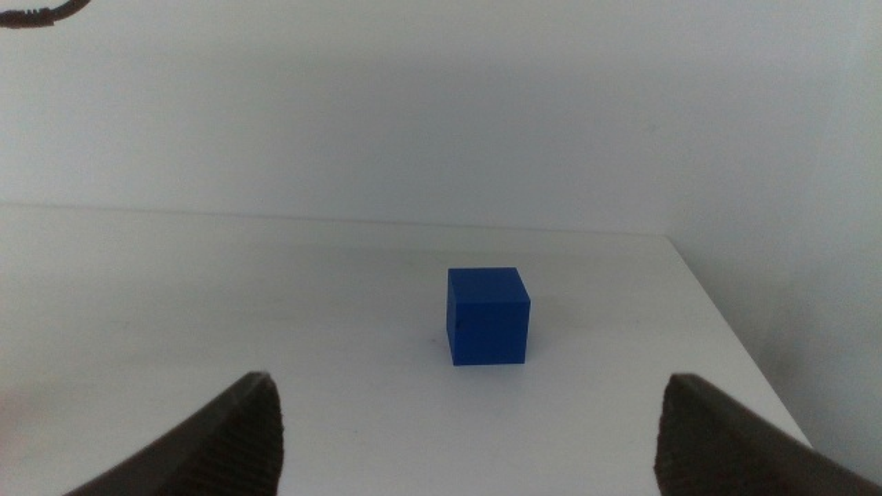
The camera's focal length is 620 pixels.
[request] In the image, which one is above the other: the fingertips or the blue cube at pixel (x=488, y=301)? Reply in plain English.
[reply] In the image, the blue cube at pixel (x=488, y=301) is above the fingertips.
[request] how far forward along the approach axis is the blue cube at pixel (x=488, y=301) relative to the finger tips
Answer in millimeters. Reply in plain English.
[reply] The fingertips would draw even with the blue cube at pixel (x=488, y=301) after a forward move of 274 millimeters.
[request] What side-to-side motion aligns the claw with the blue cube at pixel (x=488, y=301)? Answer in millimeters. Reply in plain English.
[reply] With respect to the gripper tips, the lateral displacement of the blue cube at pixel (x=488, y=301) is 26 millimeters to the right.
